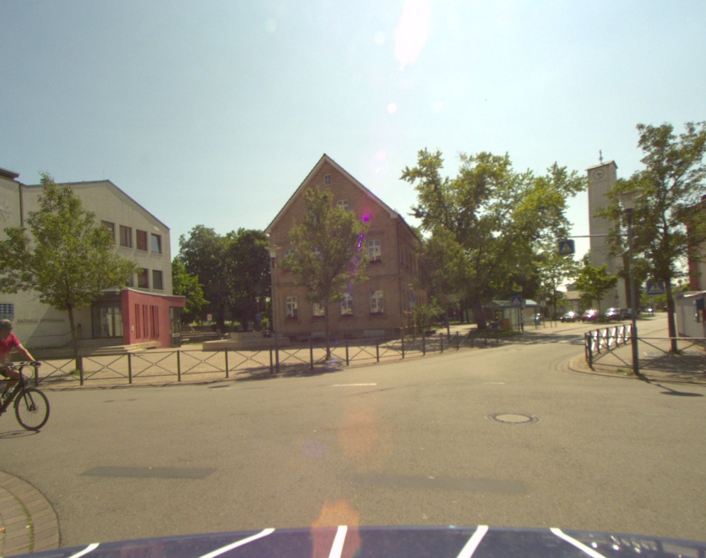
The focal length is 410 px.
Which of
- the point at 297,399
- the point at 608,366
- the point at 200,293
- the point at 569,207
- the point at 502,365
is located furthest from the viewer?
the point at 200,293

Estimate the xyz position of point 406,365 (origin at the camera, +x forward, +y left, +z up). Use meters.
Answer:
(16.82, -2.17, -3.56)

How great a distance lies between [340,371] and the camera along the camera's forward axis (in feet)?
52.0

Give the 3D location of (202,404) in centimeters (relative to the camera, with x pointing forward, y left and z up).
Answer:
(915, 343, -287)

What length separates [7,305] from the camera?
965 inches

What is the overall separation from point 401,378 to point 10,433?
8.89 meters

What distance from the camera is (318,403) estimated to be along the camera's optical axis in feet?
27.4

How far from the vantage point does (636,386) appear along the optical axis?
977 cm

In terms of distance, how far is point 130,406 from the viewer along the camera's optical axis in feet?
30.7

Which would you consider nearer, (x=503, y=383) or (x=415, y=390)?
(x=415, y=390)

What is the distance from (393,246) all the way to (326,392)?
24.4 m

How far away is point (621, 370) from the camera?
462 inches

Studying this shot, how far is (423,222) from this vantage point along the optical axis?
37.2 m

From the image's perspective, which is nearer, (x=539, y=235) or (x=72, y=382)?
(x=72, y=382)

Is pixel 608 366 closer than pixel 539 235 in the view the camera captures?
Yes

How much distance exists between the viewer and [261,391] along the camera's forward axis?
10.9m

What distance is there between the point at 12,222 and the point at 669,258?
3365 cm

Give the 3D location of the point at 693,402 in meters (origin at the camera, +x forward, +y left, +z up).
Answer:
(7.52, -6.21, -2.26)

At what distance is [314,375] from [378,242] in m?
24.8

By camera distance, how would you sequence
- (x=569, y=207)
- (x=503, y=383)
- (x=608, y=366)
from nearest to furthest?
(x=503, y=383)
(x=608, y=366)
(x=569, y=207)

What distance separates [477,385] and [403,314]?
24.3 metres

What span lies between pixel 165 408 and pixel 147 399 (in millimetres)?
2135

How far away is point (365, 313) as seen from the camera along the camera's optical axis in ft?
110
